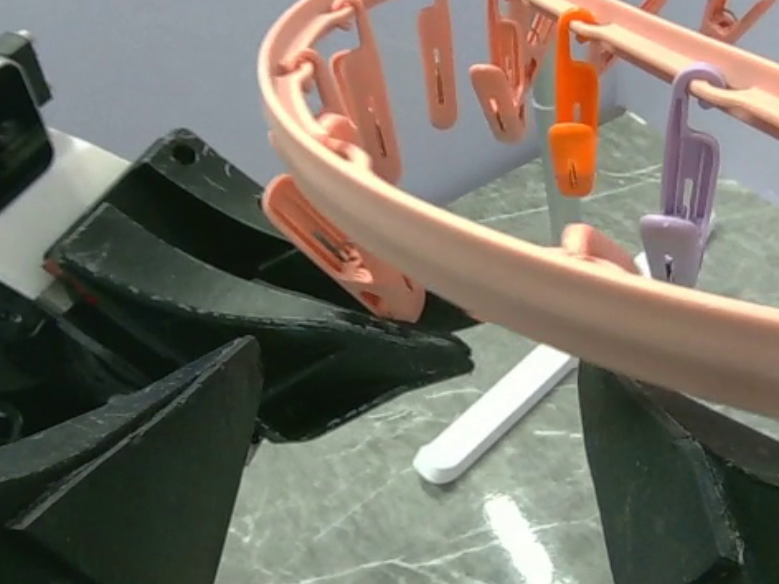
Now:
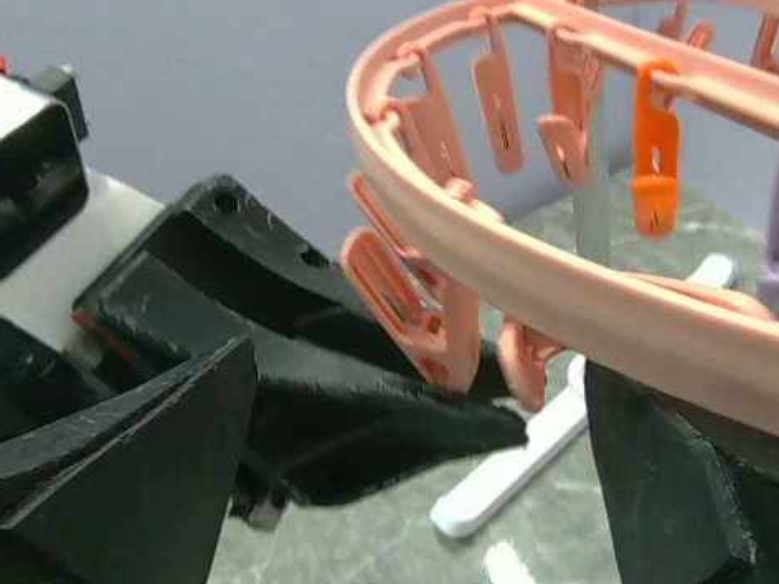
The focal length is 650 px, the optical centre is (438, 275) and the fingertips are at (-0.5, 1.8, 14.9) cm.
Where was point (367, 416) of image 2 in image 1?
[323, 351]
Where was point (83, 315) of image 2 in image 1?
[52, 264]
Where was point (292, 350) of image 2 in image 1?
[249, 291]
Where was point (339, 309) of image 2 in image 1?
[292, 250]
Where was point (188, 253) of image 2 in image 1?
[148, 202]
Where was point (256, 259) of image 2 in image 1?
[213, 206]
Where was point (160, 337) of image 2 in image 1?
[121, 280]
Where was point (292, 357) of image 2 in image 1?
[248, 297]
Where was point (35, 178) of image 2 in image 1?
out of view
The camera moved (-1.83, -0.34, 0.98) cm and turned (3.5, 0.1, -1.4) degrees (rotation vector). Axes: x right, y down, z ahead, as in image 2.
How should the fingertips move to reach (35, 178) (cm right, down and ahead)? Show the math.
In image 1: out of view, so can't triangulate
Estimated depth ≈ 17.0 cm
Right of the camera ≈ -10.7 cm
Down from the camera ≈ -2.6 cm
From the fingertips = (right, down, depth) − fingertips = (-10.7, -2.6, 17.0) − (-0.5, 1.8, 14.9) = (-10.2, -4.4, 2.1) cm
Between the fingers? no
